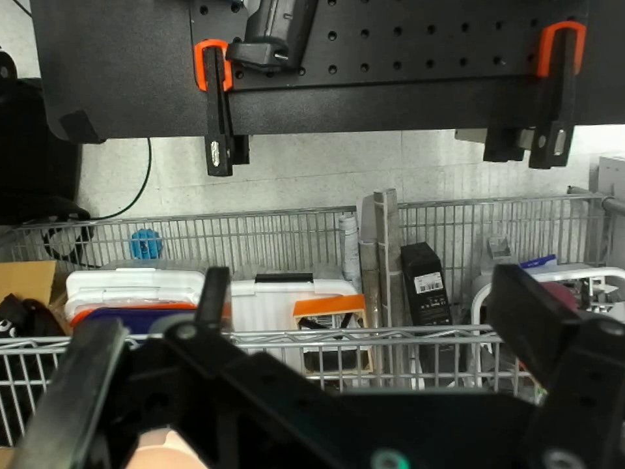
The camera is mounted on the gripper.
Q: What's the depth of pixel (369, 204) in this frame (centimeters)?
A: 105.8 centimeters.
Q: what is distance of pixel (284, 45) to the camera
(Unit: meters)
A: 0.349 meters.
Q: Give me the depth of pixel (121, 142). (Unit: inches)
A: 47.9 inches.
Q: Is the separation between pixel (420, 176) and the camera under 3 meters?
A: Yes.
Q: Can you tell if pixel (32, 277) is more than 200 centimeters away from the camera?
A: No.
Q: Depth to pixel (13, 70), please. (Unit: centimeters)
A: 37.1 centimeters.
